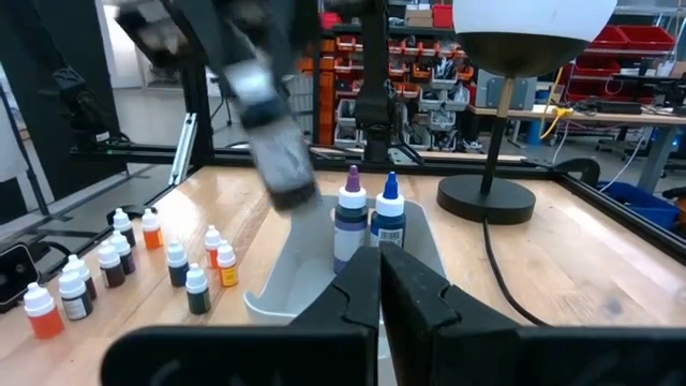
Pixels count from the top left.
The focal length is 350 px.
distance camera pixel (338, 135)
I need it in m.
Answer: roughly 2.308 m
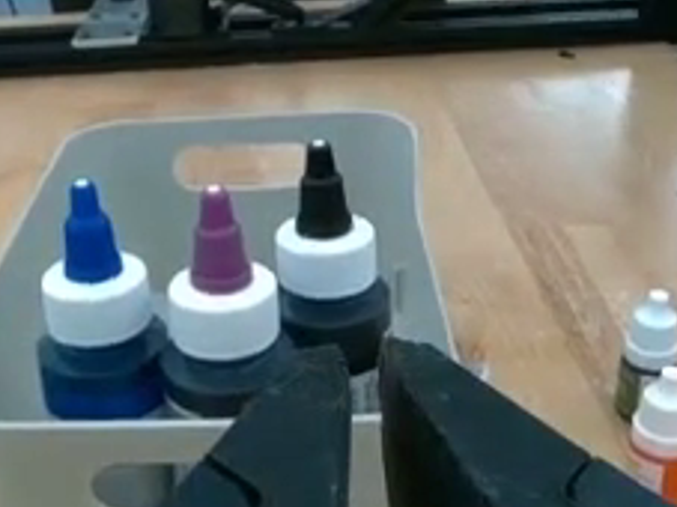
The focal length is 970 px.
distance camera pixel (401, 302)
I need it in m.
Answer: roughly 0.350 m
